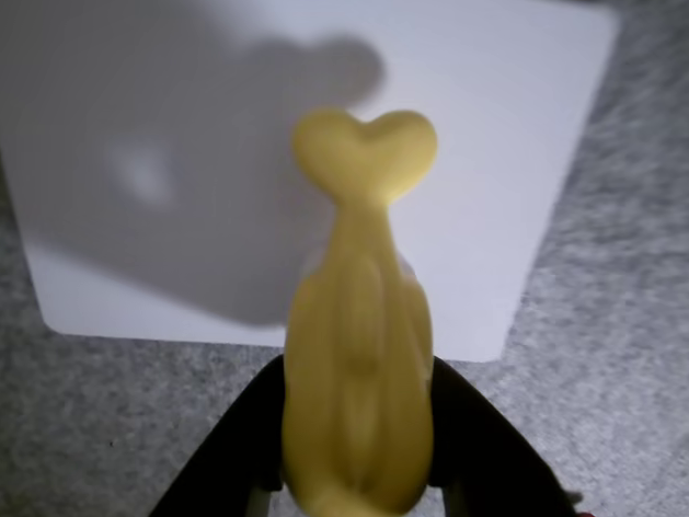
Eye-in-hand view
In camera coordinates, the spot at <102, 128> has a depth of 14.1 cm.
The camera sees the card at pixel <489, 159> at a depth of 14.9 cm.
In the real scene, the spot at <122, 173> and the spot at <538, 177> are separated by 16.4 cm, point to point.
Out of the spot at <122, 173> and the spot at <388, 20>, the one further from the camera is the spot at <122, 173>.
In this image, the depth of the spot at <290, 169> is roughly 14.9 cm.
